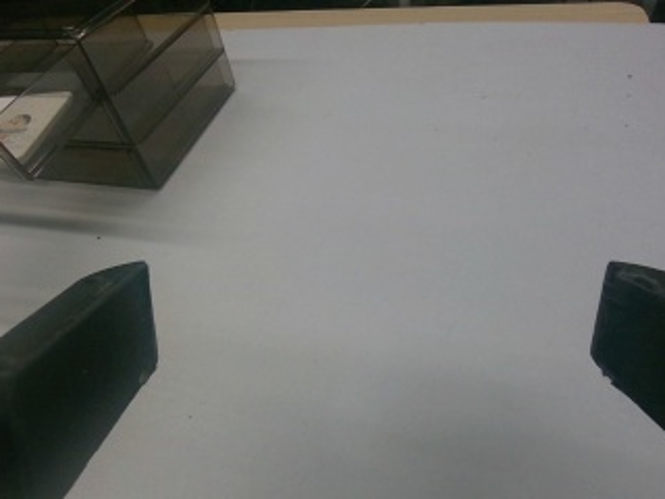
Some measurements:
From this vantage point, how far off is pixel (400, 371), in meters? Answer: About 0.196m
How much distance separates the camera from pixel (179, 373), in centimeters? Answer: About 20.9cm
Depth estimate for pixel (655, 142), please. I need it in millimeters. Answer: About 270mm
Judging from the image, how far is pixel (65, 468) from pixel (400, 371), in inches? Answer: About 5.9in
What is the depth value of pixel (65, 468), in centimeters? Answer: About 6.1cm
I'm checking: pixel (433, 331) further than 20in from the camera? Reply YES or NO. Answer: NO
